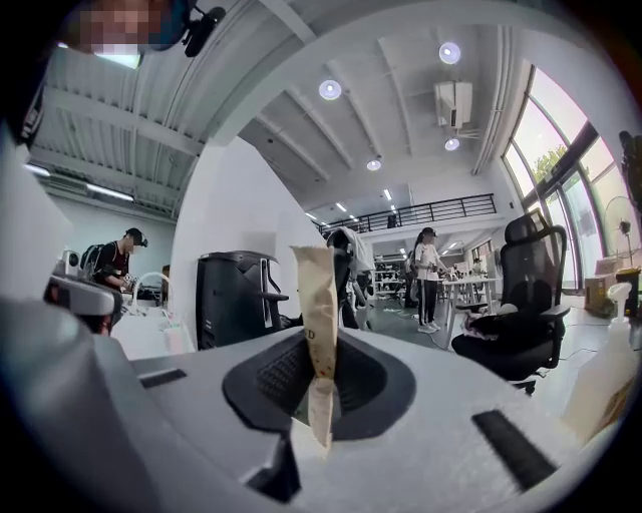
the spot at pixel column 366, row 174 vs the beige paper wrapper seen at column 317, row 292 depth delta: 5.91 m
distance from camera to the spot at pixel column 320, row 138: 4.88 m
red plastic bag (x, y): red plastic bag not visible
